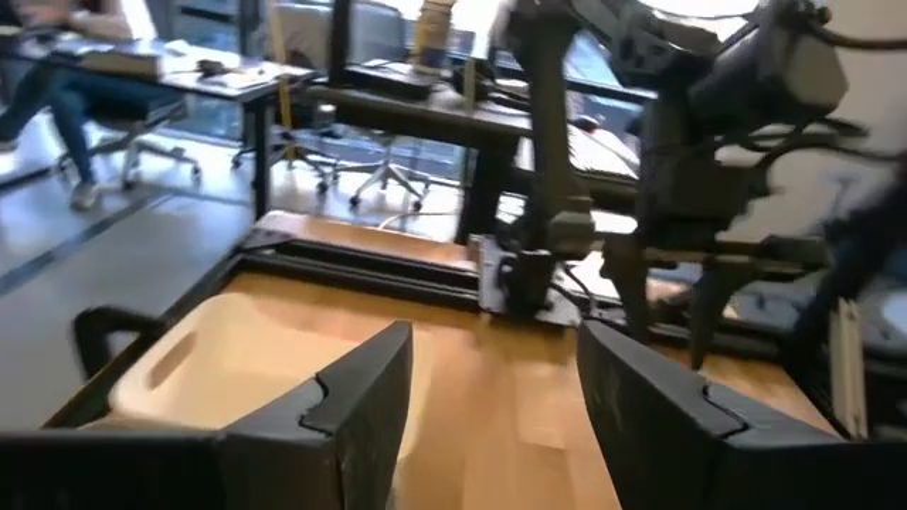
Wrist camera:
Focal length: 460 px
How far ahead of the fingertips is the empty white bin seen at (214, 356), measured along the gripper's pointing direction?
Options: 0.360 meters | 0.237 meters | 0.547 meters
0.237 meters
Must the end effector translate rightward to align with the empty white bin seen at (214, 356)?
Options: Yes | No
No
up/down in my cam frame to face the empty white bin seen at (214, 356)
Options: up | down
down
